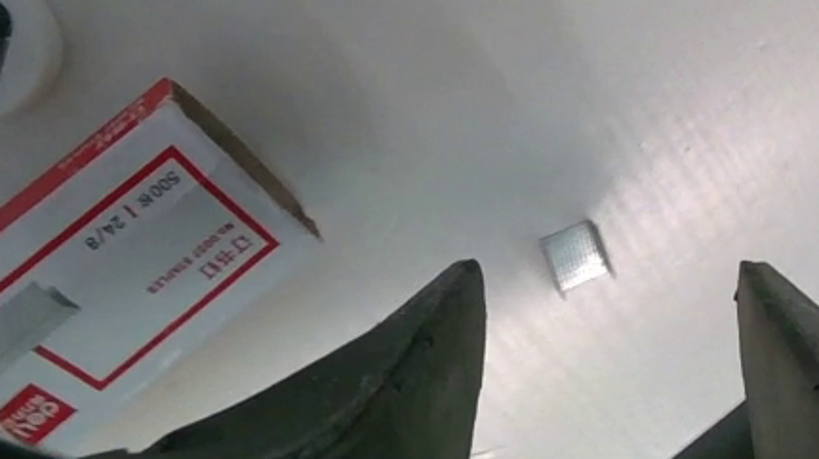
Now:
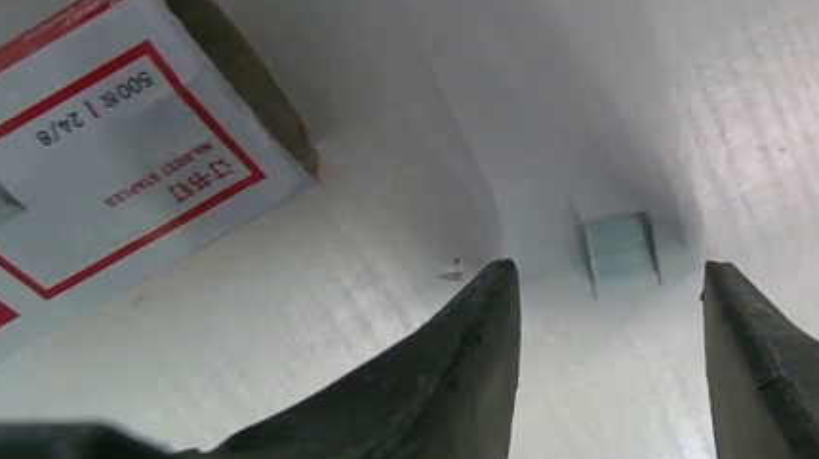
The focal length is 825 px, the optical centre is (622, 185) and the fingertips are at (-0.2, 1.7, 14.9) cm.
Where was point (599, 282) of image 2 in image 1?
[564, 287]
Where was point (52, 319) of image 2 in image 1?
[105, 408]
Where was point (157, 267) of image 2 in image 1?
[194, 343]
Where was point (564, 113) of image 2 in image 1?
[510, 150]
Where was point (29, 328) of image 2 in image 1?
[86, 421]
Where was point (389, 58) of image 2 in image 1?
[360, 132]
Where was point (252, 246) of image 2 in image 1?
[275, 310]
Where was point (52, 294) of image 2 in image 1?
[104, 384]
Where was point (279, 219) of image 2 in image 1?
[295, 281]
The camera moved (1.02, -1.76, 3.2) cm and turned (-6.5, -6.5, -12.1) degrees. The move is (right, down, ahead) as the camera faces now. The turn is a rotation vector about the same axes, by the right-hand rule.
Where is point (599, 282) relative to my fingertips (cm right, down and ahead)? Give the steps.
Same point in image 1: (564, 287)
Lens distortion: small
With the camera's turn undone = (564, 287) rotated by (6.5, 6.5, 12.1) degrees = (647, 189)
Shift in y = 189 − 282 = -93 px
Pixels from centre = 189 − 185 = 4 px
Depth = (focal length × move down − pixels from centre × move ahead) ÷ shift = (825 × (-1.76) − 4 × 3.2) ÷ (-93) = (-1452 − 12.8) ÷ (-93) = -1464.8 ÷ (-93) = 15.8 cm
Right of the camera = (x − centre x) × depth ÷ focal length = (599 − 622) × 15.8 ÷ 825 = -0.4 cm
Down from the camera = (y − centre y) × depth ÷ focal length = (282 − 185) × 15.8 ÷ 825 = 1.9 cm
Offset = (right, down, depth) − fingertips = (-0.4, 1.9, 15.8) − (-0.2, 1.7, 14.9) = (-0.2, 0.2, 0.9) cm
Is that point where the fingertips would close? yes
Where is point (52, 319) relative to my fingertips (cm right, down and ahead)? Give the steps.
Same point in image 1: (105, 408)
Lens distortion: small
With the camera's turn undone = (105, 408) rotated by (6.5, 6.5, 12.1) degrees = (211, 206)
Shift in x = 211 − 52 = 159 px
Pixels from centre = 211 − 622 = -411 px
Depth = (focal length × move right − pixels from centre × move ahead) ÷ shift = (825 × 1.02 − (-411) × 3.2) ÷ 159 = (841.5 − (-1315.2)) ÷ 159 = 2156.7 ÷ 159 = 13.6 cm
Right of the camera = (x − centre x) × depth ÷ focal length = (52 − 622) × 13.6 ÷ 825 = -9.4 cm
Down from the camera = (y − centre y) × depth ÷ focal length = (319 − 185) × 13.6 ÷ 825 = 2.2 cm
Offset = (right, down, depth) − fingertips = (-9.4, 2.2, 13.6) − (-0.2, 1.7, 14.9) = (-9.2, 0.5, -1.3) cm
Is that point where the fingertips would close? no
